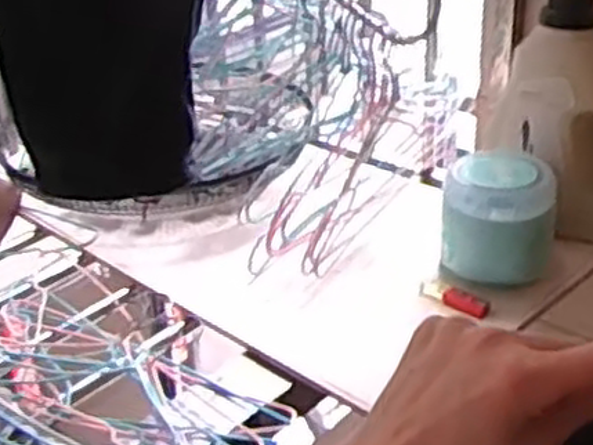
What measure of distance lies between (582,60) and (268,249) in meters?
0.429

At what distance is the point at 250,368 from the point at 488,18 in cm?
55.1

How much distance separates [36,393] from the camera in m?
0.927

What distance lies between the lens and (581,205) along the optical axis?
1.135 metres

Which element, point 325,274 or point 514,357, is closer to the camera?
point 514,357

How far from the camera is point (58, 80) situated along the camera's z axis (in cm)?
81.6

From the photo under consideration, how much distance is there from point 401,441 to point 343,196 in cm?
68.8

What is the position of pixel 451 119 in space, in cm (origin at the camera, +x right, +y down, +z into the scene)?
(19.6, -13.1, 122.4)

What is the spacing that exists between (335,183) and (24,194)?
1.501ft

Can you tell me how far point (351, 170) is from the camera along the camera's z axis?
1.118m

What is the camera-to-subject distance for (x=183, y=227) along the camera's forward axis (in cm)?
121.1

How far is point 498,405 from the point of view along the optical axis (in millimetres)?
406

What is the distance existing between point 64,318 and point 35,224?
24.1 cm

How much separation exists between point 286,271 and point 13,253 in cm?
38.4

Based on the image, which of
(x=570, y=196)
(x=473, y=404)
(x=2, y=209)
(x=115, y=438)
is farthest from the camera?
(x=2, y=209)

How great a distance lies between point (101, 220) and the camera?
4.060ft

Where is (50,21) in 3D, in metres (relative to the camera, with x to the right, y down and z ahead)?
(-0.209, -0.171, 0.788)

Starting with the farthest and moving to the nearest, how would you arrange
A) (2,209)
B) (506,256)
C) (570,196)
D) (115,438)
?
(2,209), (570,196), (506,256), (115,438)

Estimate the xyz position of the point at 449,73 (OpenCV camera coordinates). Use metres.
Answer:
(0.199, -0.194, 1.252)

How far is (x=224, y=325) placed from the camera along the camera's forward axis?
1.026 meters

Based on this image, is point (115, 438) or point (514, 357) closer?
point (514, 357)

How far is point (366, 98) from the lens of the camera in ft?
3.828

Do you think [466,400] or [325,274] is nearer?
[466,400]
